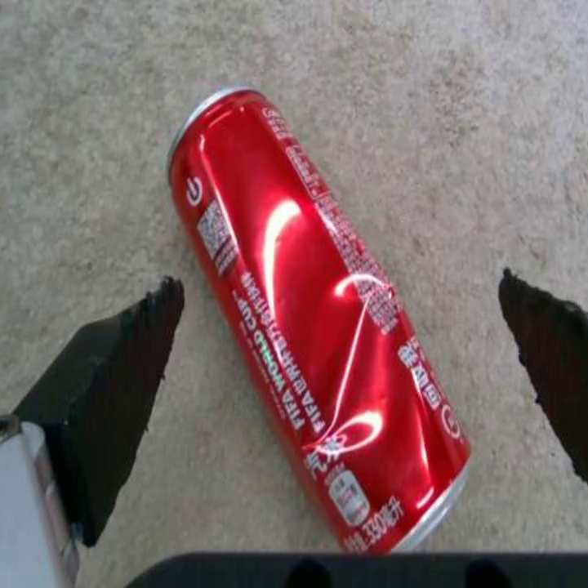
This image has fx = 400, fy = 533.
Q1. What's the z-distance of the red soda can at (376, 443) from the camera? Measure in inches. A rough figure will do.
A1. 5 inches

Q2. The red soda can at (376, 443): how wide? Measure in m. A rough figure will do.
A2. 0.06 metres

